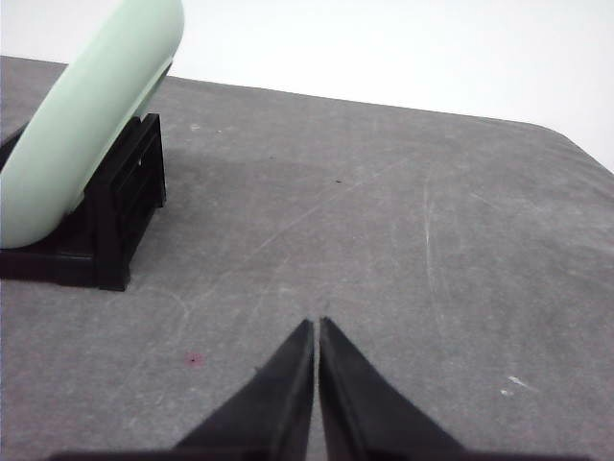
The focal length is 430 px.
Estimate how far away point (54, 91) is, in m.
0.192
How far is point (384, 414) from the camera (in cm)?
7.7
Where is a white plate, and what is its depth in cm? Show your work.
Location: (107, 86)
Opposite edges: (48, 94), (113, 139)
Apparent span = sqrt((113 - 48)^2 + (139 - 94)^2) = 79 px
Actual span ≈ 4.0 cm
Distance = focal length * actual span / apparent span = 430 * 4.0 / 79 = 21.8 cm
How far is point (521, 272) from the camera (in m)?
0.357
